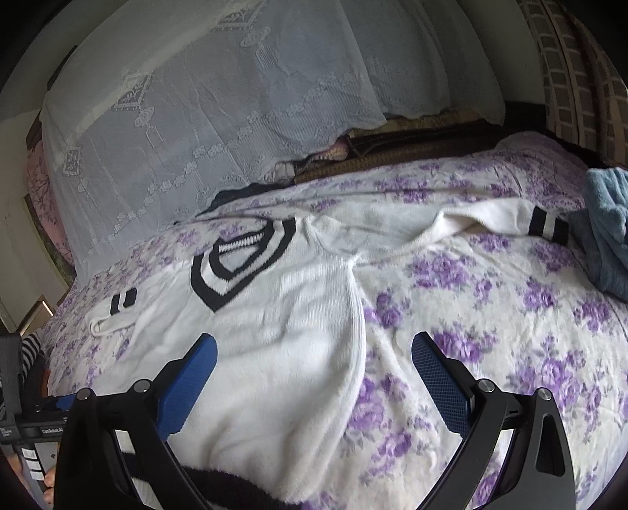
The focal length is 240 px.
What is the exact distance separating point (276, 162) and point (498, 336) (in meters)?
0.685

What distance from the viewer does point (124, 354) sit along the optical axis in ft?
0.857

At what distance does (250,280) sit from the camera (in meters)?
0.325

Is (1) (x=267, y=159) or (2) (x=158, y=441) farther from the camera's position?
(1) (x=267, y=159)

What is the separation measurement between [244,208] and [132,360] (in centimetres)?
41.5

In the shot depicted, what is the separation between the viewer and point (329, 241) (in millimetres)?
348

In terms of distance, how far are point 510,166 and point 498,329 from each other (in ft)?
1.165

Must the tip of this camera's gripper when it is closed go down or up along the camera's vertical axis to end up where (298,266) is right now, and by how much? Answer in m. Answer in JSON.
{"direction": "up", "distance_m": 0.035}

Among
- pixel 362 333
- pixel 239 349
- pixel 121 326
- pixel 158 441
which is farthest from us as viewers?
pixel 121 326

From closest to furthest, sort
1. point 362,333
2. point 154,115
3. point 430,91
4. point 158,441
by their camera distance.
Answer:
point 158,441 < point 362,333 < point 430,91 < point 154,115

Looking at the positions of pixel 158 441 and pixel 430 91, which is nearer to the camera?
pixel 158 441

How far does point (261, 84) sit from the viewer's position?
52.6 centimetres

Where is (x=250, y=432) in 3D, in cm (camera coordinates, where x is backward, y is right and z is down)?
(-14.3, -4.8, 12.4)

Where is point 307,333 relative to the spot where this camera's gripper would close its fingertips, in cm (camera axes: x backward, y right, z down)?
(-8.6, -0.9, 2.5)

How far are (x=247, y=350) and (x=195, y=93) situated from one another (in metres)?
0.757

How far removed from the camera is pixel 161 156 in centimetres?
63.9

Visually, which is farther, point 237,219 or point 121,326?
point 237,219

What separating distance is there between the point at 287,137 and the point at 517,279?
632 millimetres

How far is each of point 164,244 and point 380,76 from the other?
2.443 ft

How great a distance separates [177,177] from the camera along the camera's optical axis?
0.688 m

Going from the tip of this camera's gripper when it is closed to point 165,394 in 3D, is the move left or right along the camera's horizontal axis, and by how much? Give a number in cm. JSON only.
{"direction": "left", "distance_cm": 5.1}

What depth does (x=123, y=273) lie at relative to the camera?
1.962 ft

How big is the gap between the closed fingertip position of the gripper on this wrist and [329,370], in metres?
0.066

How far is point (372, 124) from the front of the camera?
536 millimetres

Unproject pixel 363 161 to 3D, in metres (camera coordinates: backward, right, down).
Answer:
(-0.623, 0.134, -0.290)

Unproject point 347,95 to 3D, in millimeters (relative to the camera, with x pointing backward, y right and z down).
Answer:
(-510, 84, -442)

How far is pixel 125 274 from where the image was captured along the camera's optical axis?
23.07 inches
